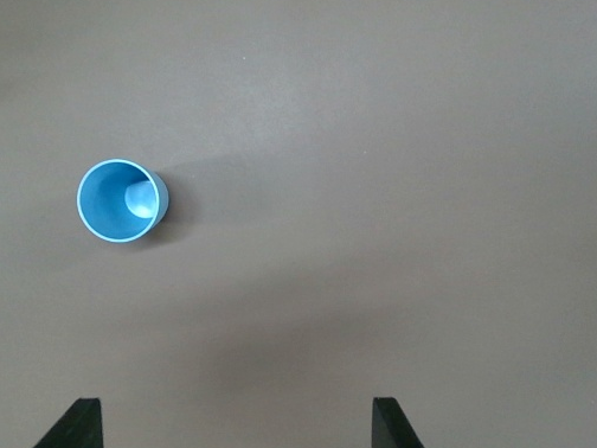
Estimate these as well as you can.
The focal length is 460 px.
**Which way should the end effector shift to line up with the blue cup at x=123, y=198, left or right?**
Left

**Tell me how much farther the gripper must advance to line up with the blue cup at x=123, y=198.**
38.2 cm

